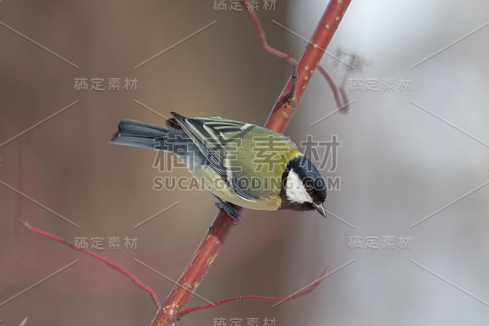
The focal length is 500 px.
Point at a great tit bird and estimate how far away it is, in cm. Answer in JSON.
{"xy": [235, 161], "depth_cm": 32.0}
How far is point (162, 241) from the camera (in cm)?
39.1
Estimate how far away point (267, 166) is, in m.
0.318
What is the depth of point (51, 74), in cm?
37.5
